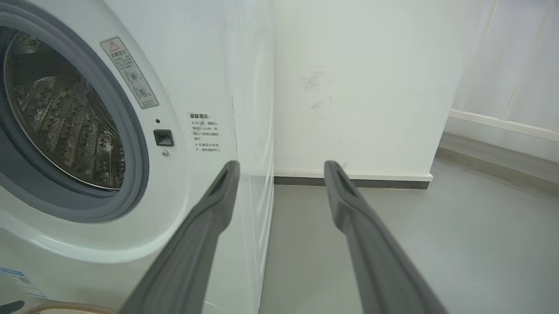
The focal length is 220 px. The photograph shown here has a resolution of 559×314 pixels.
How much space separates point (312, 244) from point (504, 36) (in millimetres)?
1448

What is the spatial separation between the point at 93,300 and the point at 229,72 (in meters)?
0.614

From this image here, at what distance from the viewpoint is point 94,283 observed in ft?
1.418

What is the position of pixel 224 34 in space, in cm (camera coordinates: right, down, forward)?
(-5.1, -11.5, 20.2)

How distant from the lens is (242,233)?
32.4 cm

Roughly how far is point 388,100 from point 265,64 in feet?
1.820

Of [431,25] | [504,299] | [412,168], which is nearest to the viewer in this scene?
[504,299]

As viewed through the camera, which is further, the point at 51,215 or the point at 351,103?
the point at 351,103

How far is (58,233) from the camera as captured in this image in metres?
0.394

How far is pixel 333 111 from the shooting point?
2.805 ft

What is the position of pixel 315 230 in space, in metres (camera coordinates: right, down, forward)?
(0.136, 0.270, 0.769)

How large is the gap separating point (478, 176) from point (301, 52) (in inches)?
43.39

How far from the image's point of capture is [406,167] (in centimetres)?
92.8

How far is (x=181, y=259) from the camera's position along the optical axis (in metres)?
0.063

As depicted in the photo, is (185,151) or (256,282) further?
(256,282)

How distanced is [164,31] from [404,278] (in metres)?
0.256

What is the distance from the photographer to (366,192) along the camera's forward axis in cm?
96.1

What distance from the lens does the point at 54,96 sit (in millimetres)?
538

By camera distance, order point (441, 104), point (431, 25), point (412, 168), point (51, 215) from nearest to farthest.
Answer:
point (51, 215), point (431, 25), point (441, 104), point (412, 168)

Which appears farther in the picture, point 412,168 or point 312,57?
point 412,168

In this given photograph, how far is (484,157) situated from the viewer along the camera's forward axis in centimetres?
114.4

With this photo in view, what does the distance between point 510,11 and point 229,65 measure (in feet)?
5.222

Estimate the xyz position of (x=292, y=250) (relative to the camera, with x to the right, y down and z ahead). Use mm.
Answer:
(48, 310, 696)
